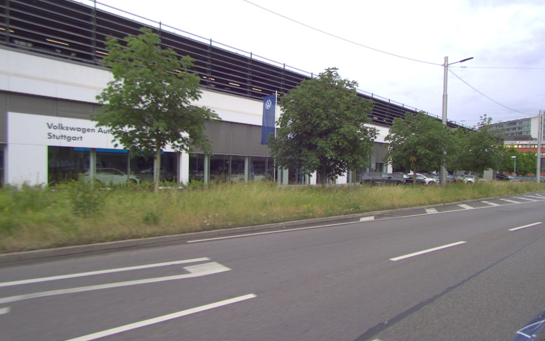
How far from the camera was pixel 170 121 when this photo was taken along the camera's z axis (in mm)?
14920

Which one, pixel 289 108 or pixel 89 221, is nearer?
pixel 89 221

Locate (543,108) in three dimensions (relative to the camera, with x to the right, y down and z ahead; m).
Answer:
(40.05, -8.78, 47.27)

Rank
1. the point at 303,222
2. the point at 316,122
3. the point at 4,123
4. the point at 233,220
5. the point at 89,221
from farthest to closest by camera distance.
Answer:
the point at 4,123 > the point at 316,122 > the point at 303,222 > the point at 233,220 > the point at 89,221

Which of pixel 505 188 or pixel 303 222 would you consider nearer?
pixel 303 222

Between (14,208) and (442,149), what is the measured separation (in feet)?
77.6

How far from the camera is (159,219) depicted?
802 centimetres

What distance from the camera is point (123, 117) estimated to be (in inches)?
464

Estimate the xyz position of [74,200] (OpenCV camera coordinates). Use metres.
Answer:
(-4.94, 0.71, 7.90)

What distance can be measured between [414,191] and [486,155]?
12873mm

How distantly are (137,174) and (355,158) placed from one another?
21204 mm

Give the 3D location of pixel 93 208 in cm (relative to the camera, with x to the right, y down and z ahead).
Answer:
(-449, 91, 796)

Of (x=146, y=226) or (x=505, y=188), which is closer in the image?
(x=146, y=226)

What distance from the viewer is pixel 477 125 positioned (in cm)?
3108

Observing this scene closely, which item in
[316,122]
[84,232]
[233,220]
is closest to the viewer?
[84,232]

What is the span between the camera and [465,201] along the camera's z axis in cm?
1973

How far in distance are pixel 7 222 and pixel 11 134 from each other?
653 inches

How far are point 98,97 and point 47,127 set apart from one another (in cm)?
952

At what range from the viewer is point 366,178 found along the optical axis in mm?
33978

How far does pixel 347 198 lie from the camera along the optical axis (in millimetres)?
13330

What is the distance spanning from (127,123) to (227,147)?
1827cm

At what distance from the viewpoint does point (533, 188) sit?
35.8m

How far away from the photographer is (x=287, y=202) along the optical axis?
39.9ft
